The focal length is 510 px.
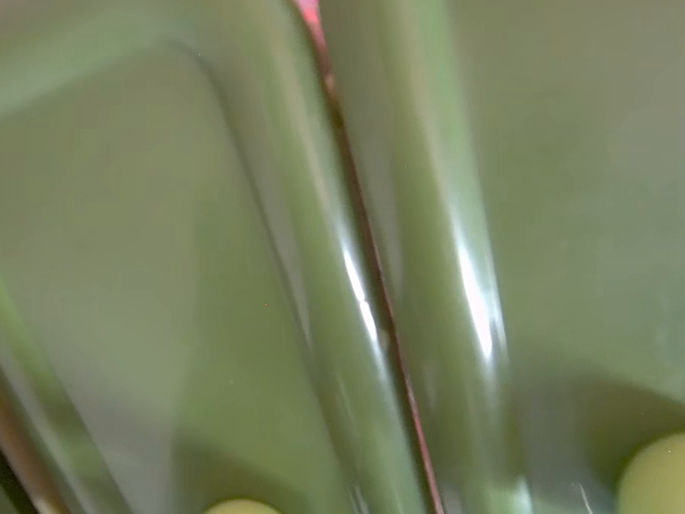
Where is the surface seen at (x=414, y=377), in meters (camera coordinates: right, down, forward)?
(0.011, 0.018, 0.083)

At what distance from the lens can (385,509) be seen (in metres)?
0.090

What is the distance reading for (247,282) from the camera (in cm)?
7.6

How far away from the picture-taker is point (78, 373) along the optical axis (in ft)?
0.264

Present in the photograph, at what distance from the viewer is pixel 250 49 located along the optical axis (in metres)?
0.064

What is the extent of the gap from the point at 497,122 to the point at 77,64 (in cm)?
5.5

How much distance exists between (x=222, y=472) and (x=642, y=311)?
69 millimetres

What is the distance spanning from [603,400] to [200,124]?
0.071 metres

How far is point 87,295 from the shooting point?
75 mm

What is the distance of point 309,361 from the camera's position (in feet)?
0.265

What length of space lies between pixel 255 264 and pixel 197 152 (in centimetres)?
1.8

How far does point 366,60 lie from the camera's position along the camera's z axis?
64 millimetres

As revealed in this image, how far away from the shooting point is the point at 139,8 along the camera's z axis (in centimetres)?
6.1

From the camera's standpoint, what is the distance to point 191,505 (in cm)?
9.0

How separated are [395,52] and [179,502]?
0.262 ft

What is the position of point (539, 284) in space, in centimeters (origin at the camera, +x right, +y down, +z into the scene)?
(2.6, 0.4, 7.8)

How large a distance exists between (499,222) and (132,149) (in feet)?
0.168

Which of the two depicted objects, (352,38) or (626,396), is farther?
(626,396)

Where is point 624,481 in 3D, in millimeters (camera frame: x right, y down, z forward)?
(42, 32, 85)
